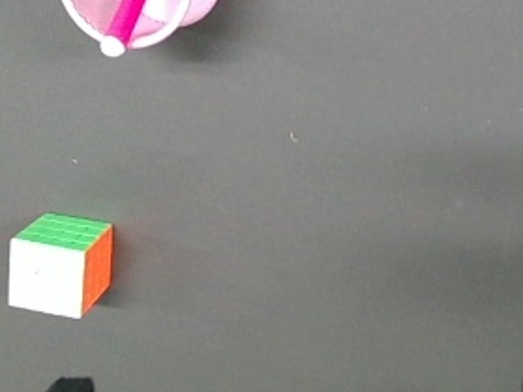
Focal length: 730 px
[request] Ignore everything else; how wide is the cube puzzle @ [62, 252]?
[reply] That'd be about 0.083 m.
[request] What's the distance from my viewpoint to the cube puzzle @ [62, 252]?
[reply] Roughly 0.566 m from the viewpoint.
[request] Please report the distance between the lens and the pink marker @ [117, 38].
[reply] It's about 0.463 m away.
